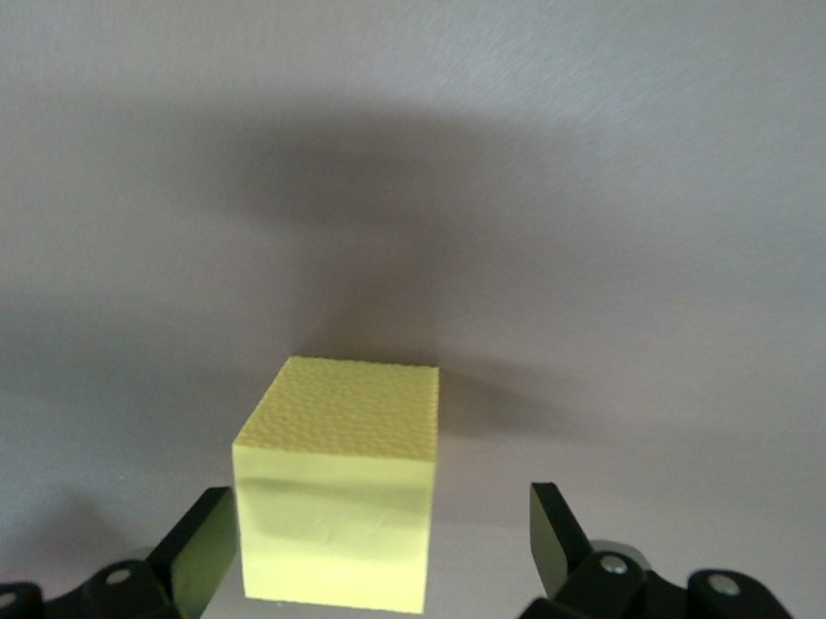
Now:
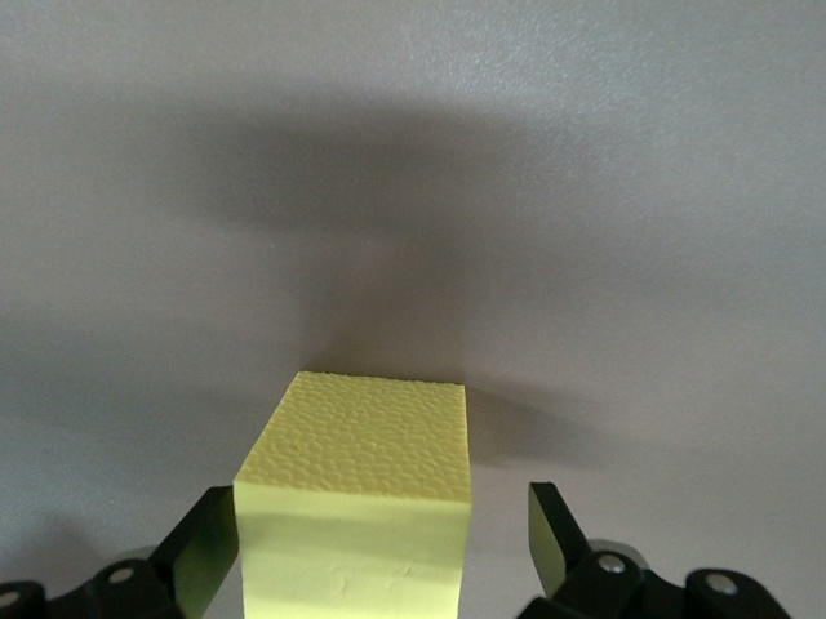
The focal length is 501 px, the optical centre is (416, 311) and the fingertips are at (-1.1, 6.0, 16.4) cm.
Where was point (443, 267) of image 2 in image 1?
[424, 261]
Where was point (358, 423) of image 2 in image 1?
[341, 399]
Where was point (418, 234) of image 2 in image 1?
[403, 230]
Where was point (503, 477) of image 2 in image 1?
[479, 449]
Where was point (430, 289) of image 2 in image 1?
[411, 281]
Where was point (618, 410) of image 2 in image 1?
[600, 391]
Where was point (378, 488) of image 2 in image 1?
[356, 450]
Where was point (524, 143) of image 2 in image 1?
[515, 146]
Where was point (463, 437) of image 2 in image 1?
[433, 410]
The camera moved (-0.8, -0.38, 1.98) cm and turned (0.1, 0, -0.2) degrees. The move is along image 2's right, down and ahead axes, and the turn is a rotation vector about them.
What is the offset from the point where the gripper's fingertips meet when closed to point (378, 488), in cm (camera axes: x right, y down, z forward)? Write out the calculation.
In image 1: (356, 450)
Lens distortion: small
Corrected for the turn = (356, 450) rotated by (-0.1, 0, 0.2) degrees = (355, 451)
Shift in y = 451 - 488 = -37 px
Pixels from centre = 451 - 311 = 140 px
Depth = (focal length * move down - pixels from centre * move ahead) / shift = (501 * (-0.38) - 140 * 1.98) / (-37) = (-190.38 - 277.2) / (-37) = -467.58 / (-37) = 12.6 cm
Right of the camera = (x - centre x) * depth / focal length = (378 - 416) * 12.6 / 501 = -1.0 cm
Down from the camera = (y - centre y) * depth / focal length = (488 - 311) * 12.6 / 501 = 4.5 cm
Offset = (right, down, depth) - fingertips = (-1.0, 4.5, 12.6) - (-1.1, 6.0, 16.4) = (0.1, -1.5, -3.8) cm
Between the fingers? no
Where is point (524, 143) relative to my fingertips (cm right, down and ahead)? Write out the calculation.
In image 1: (515, 146)
Lens distortion: small
Corrected for the turn = (515, 146) rotated by (-0.1, 0, 0.2) degrees = (516, 147)
Shift in x = 516 - 524 = -8 px, too small to triangulate
Estimated depth ~ 14.6 cm
Right of the camera = (x - centre x) * depth / focal length = (524 - 416) * 14.6 / 501 = 3.1 cm
Down from the camera = (y - centre y) * depth / focal length = (143 - 311) * 14.6 / 501 = -4.9 cm
Offset = (right, down, depth) - fingertips = (3.1, -4.9, 14.6) - (-1.1, 6.0, 16.4) = (4.2, -10.9, -1.8) cm
Between the fingers? no
